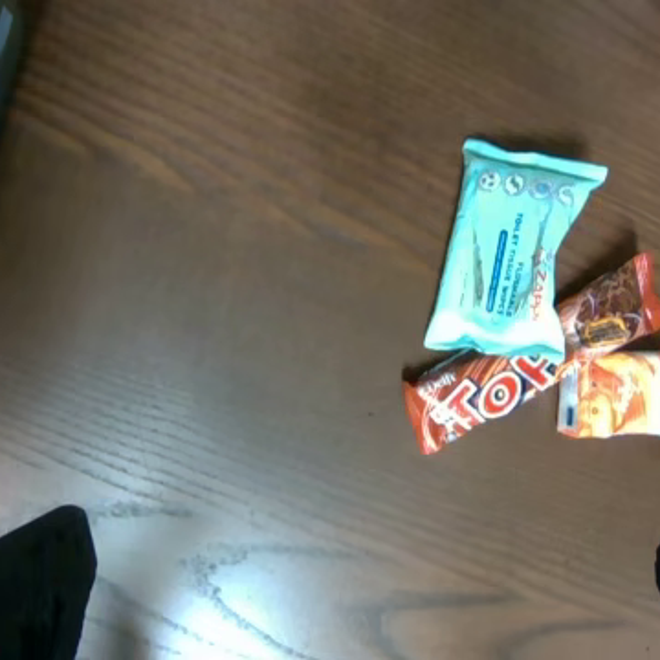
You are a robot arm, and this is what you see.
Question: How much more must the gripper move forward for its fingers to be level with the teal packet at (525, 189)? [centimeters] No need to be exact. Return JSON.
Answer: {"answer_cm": 28}

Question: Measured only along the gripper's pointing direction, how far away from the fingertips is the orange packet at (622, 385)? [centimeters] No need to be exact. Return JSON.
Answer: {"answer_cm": 25}

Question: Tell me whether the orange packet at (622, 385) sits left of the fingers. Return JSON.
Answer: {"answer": false}

